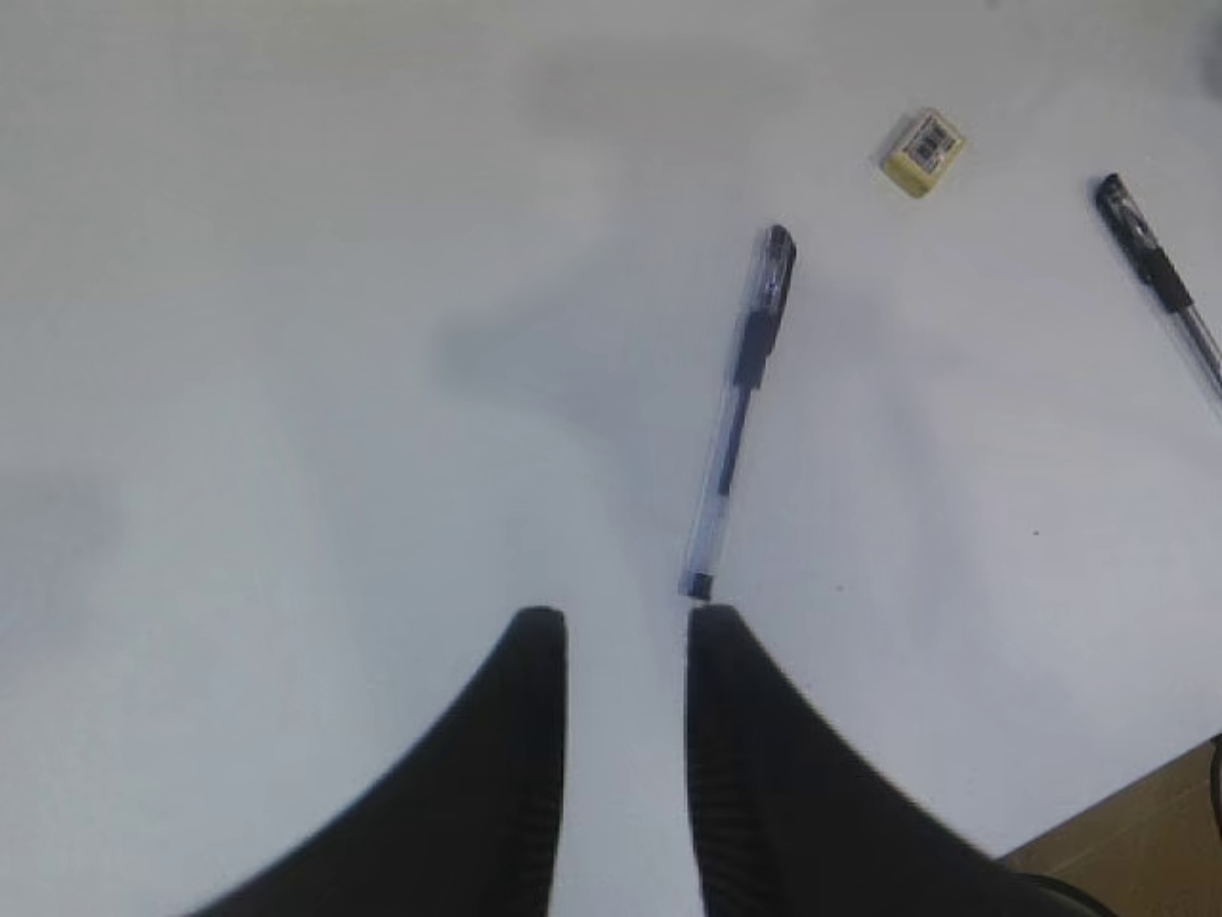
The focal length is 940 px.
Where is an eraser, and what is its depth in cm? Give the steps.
Location: (927, 148)
Edges: (897, 183), (945, 119)
Apparent span = sqrt((945 - 897)^2 + (183 - 119)^2) = 80 px
True span ≈ 3.5 cm
Depth = focal length * true span / apparent span = 940 * 3.5 / 80 = 41.1 cm
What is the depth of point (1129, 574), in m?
0.39
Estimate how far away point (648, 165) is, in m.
0.37
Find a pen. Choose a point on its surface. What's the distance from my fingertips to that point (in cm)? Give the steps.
Where the fingertips would meet: at (629, 675), depth ≈ 12.0 cm
Pen: at (739, 430), depth ≈ 35.2 cm
Forward = object depth - fingertip depth = 35.2 - 12.0 = 23.2 cm
Right of the fingertips ≈ 4.6 cm
Down from the fingertips ≈ -3.1 cm
Distance = sqrt(forward^2 + right^2 + down^2) = sqrt(23.2^2 + 4.6^2 + (-3.1)^2) = 23.9 cm
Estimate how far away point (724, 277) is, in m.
0.37
